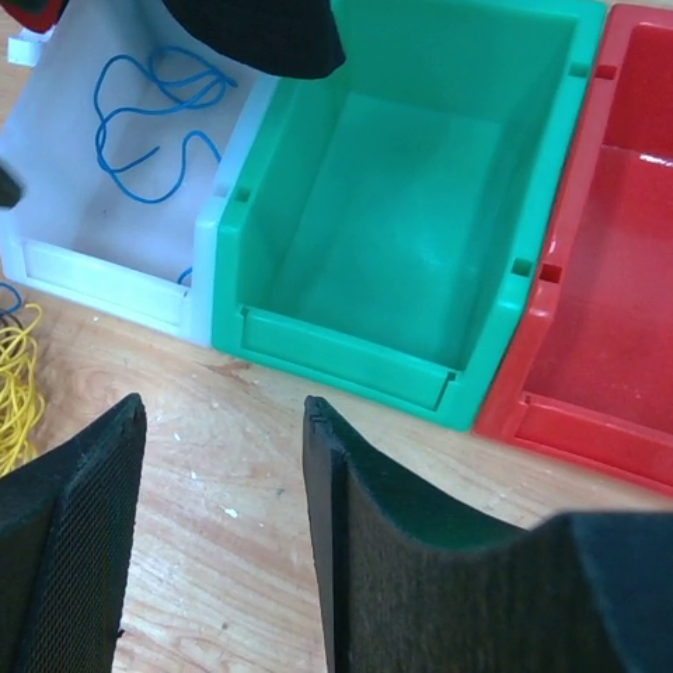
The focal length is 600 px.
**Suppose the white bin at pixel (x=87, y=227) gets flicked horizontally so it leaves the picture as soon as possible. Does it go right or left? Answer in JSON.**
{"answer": "left"}

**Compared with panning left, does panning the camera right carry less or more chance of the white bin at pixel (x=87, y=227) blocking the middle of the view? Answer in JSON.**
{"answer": "less"}

